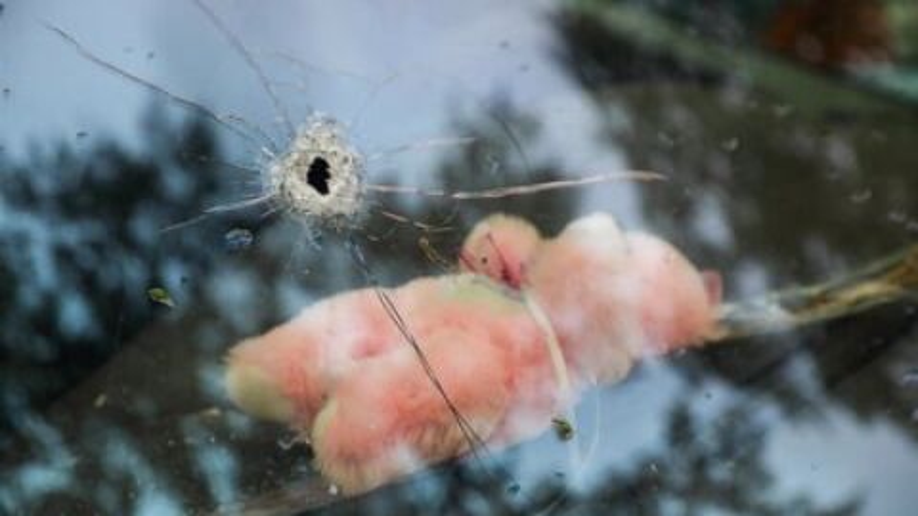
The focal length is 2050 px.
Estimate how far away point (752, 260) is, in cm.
72.5
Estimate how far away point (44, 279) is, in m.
0.691
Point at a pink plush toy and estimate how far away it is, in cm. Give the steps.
Pixel: (471, 344)
Endpoints: (245, 409), (712, 276)
Size in pixels = √((712 − 245)² + (409 − 276)²) = 486 px
True size ≈ 16.0 cm
Distance = focal length × true size / size in pixels = 2050 × 16.0 / 486 = 67.5 cm
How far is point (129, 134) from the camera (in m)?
0.704
